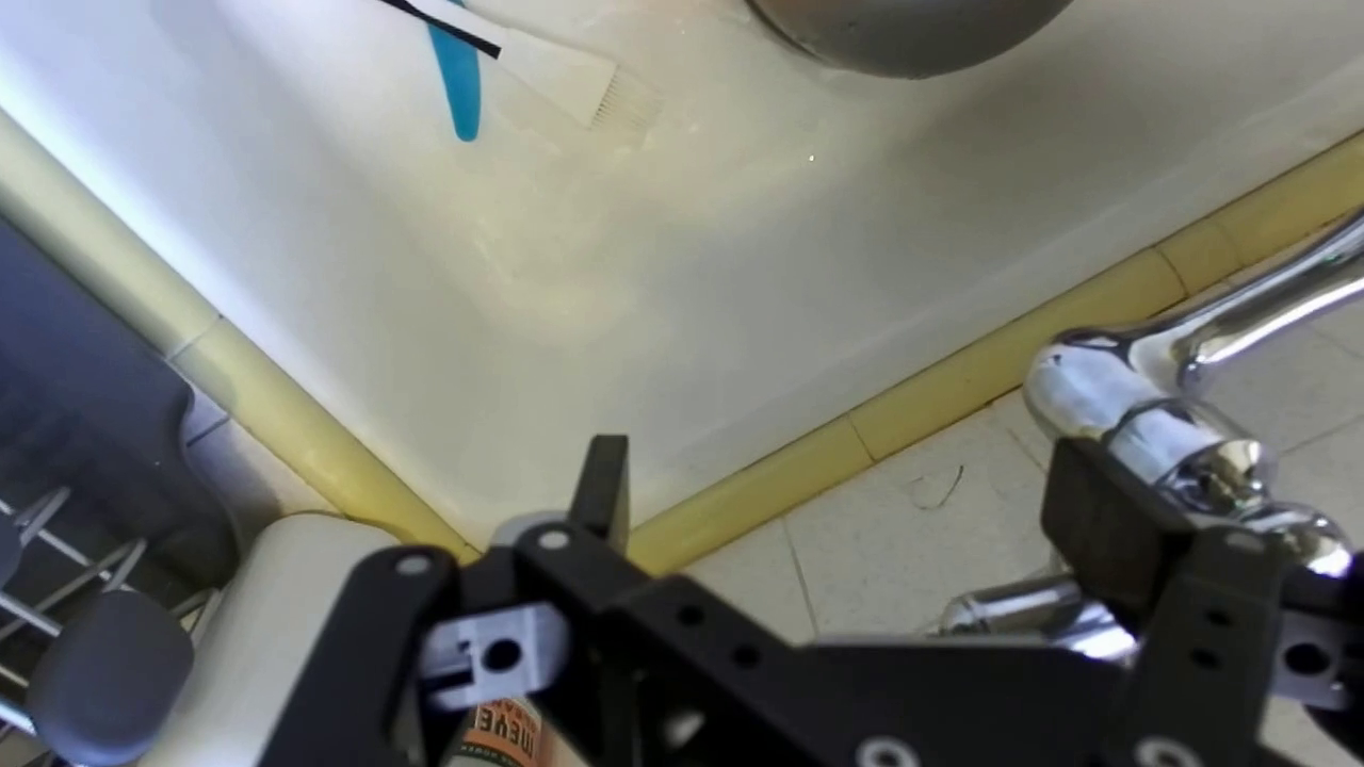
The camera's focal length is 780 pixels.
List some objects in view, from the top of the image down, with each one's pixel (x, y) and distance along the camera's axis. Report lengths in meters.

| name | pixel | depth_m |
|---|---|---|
| white brush | [593, 90] | 0.431 |
| white sink | [793, 240] | 0.451 |
| chrome faucet | [1134, 391] | 0.184 |
| dish rack | [113, 549] | 0.301 |
| white plastic container | [253, 650] | 0.277 |

